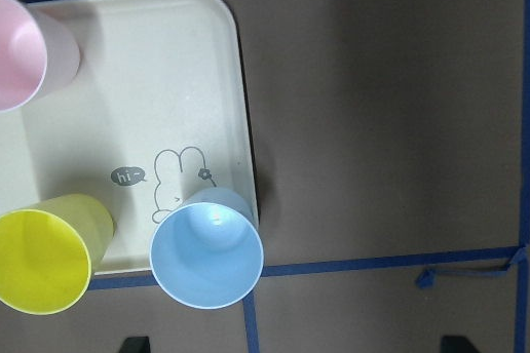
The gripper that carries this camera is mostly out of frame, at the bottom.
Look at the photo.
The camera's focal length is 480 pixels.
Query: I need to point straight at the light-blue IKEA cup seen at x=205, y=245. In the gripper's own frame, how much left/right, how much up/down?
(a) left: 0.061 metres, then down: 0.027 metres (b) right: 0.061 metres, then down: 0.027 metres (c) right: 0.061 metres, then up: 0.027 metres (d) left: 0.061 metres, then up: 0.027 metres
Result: (a)
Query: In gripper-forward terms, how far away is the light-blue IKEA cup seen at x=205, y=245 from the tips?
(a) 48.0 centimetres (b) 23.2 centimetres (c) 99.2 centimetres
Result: (b)
